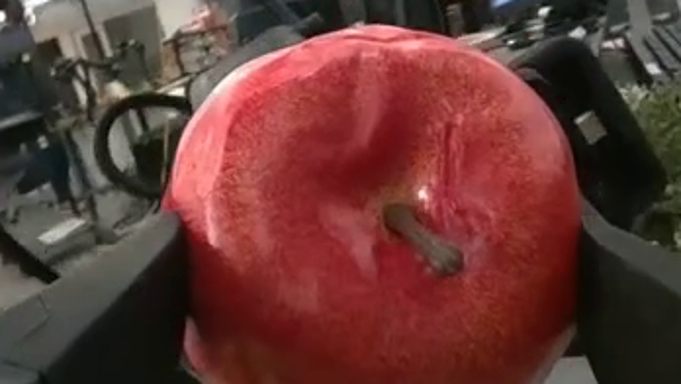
> From the jaws, how far left or right is the red apple?
0.1 inches left
> To center the gripper's aim on the red apple, which vertical direction in the camera picture?
Up
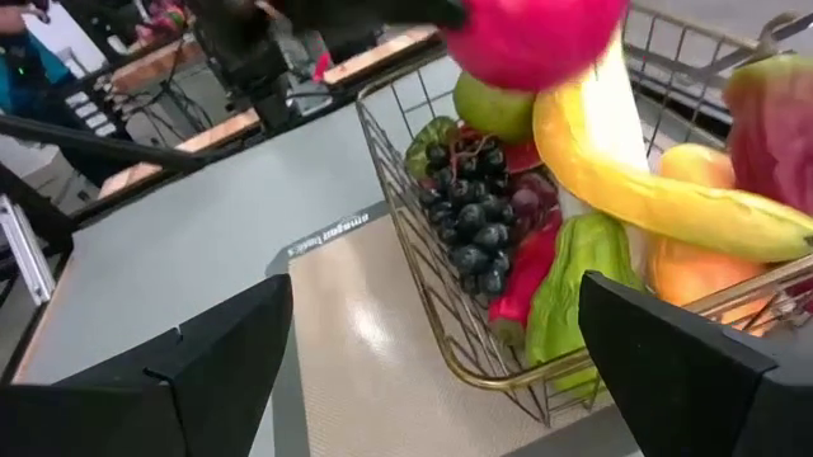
> From the jaws, how far left or right is the banana?
5.3 inches right
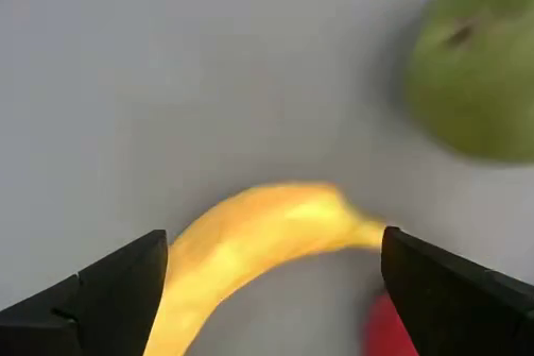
> From the jaws, how far left or right is the green pear?
2.6 inches right
